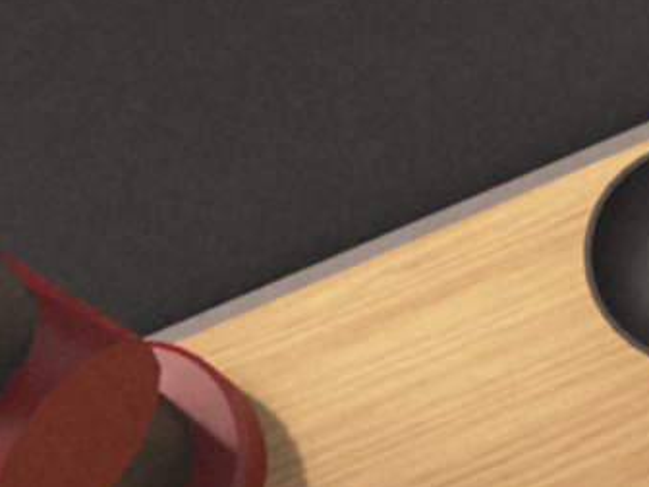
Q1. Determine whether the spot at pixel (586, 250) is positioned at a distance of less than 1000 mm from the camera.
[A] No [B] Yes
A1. B

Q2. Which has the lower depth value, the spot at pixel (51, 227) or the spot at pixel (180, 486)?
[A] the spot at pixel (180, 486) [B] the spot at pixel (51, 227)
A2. A

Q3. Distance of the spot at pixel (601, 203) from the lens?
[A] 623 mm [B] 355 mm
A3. A

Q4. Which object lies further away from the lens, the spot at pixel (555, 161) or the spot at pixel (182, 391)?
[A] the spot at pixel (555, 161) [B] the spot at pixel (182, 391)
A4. A

